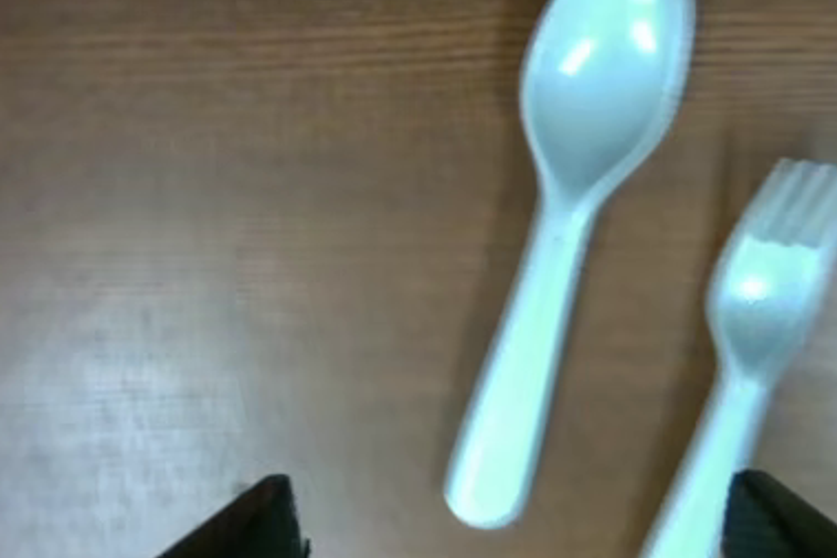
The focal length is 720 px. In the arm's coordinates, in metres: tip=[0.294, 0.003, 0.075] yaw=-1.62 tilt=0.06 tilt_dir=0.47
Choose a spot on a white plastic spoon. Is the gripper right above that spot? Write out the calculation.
White plastic spoon: pixel (610, 47)
Going straight down, the gripper lands at: (529, 257)
Gap right in the picture: about 0.017 m
Gap up in the picture: about 0.051 m
Picture right, in the arm's axes = (cos(yaw), sin(yaw)) = (cos(-1.62), sin(-1.62)) = (-0.049, -0.999)
Picture up, in the arm's axes = (-sin(yaw), cos(yaw)) = (0.999, -0.049)
Move = gap right * picture right + gap up * picture up = 0.017 * (-0.049, -0.999) + 0.051 * (0.999, -0.049) = (0.050, -0.019) m
Goal = tip + move = (0.294, 0.003) + (0.050, -0.019) = (0.344, -0.016) m
Length of the move = sqrt(0.050^2 + (-0.019)^2) = 0.053 m
Lined up (within 0.02 m)? 0.053 >= 0.02, so no
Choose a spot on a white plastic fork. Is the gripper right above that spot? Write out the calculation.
White plastic fork: pixel (796, 221)
Going straight down, the gripper lands at: (529, 257)
Gap right in the picture: about 0.063 m
Gap up in the picture: about 0.010 m
Picture right, in the arm's axes = (cos(yaw), sin(yaw)) = (cos(-1.62), sin(-1.62)) = (-0.049, -0.999)
Picture up, in the arm's axes = (-sin(yaw), cos(yaw)) = (0.999, -0.049)
Move = gap right * picture right + gap up * picture up = 0.063 * (-0.049, -0.999) + 0.010 * (0.999, -0.049) = (0.007, -0.063) m
Goal = tip + move = (0.294, 0.003) + (0.007, -0.063) = (0.301, -0.060) m
Length of the move = sqrt(0.007^2 + (-0.063)^2) = 0.063 m
Lined up (within 0.02 m)? 0.063 >= 0.02, so no
